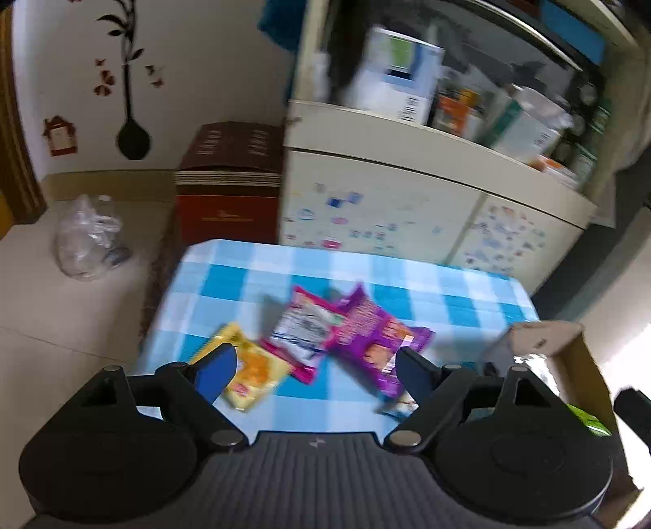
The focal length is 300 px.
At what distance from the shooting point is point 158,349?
29.1 cm

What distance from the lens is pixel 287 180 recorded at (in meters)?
0.356

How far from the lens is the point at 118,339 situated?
1.825 feet

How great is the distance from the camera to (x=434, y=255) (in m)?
0.442

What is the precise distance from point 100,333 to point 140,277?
185 mm

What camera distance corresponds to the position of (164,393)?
81 mm

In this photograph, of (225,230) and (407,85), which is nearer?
(407,85)

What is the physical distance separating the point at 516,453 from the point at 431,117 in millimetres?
381

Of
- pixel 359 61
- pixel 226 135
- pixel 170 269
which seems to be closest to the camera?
pixel 359 61

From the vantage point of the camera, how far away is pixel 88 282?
63.3cm

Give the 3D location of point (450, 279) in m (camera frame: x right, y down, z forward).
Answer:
(0.206, -0.001, 0.435)

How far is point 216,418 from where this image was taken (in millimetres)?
68

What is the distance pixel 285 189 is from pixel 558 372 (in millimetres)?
474

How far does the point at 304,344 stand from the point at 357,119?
0.247 m

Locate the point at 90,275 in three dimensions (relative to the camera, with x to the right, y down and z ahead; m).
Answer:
(-0.594, -0.013, 0.634)

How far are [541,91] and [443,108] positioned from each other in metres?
0.212

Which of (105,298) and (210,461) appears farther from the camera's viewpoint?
(105,298)

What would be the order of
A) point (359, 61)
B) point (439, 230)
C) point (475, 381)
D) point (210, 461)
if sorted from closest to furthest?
point (210, 461) < point (475, 381) < point (359, 61) < point (439, 230)

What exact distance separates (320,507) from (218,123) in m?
0.803

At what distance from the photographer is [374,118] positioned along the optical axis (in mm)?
293

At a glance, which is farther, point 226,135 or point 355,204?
point 226,135

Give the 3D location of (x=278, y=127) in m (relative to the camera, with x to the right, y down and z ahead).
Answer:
(-0.099, -0.389, 0.700)

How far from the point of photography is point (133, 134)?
71.2 centimetres
